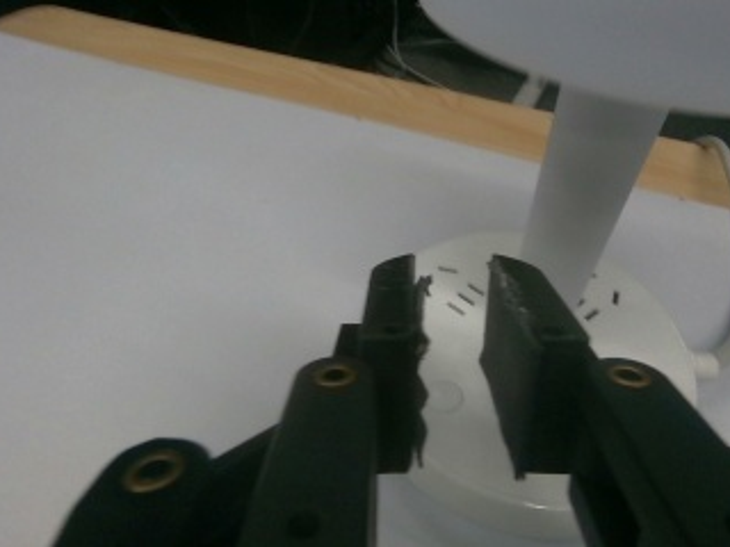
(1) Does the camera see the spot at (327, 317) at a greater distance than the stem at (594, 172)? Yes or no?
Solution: Yes.
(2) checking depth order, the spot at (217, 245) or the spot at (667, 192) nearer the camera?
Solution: The spot at (217, 245).
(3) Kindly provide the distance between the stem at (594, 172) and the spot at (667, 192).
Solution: Roughly 23.7 centimeters.
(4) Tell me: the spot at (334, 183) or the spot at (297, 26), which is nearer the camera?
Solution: The spot at (334, 183).
